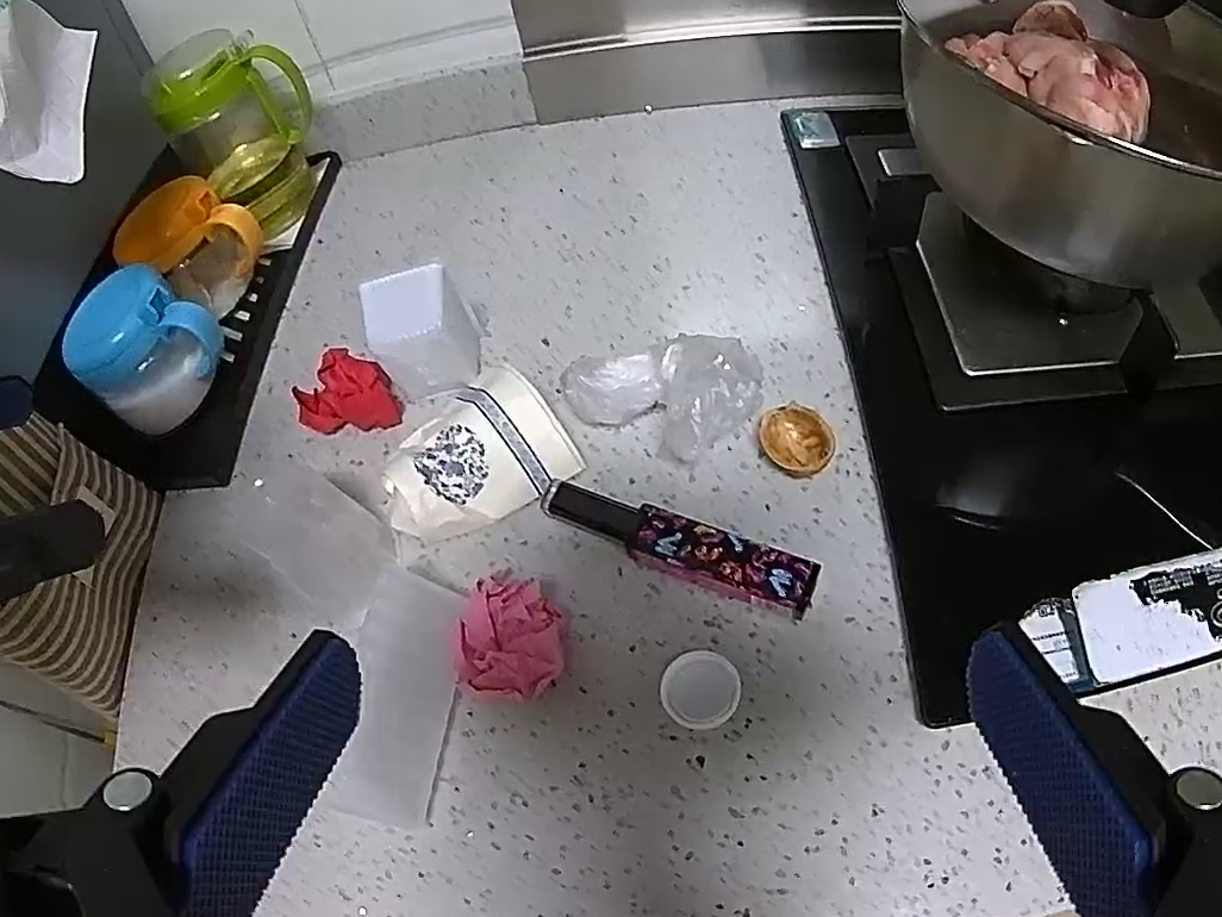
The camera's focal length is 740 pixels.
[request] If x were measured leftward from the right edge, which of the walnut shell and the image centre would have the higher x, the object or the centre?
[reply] The centre.
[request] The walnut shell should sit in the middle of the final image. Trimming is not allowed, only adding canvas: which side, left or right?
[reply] Right.
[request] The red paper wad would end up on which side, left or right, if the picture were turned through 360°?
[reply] Left.
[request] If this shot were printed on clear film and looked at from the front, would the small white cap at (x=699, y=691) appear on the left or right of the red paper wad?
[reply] Right.
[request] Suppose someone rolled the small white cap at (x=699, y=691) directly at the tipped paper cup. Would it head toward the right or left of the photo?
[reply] Left.
